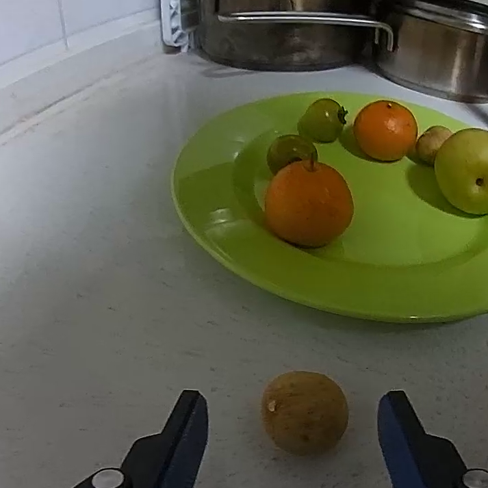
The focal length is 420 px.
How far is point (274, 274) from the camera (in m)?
0.168
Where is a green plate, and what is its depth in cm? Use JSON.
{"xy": [408, 259], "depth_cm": 19.8}
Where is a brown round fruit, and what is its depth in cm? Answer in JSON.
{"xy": [306, 413], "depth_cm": 12.5}
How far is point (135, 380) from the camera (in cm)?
15.4
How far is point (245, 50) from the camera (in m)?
0.374
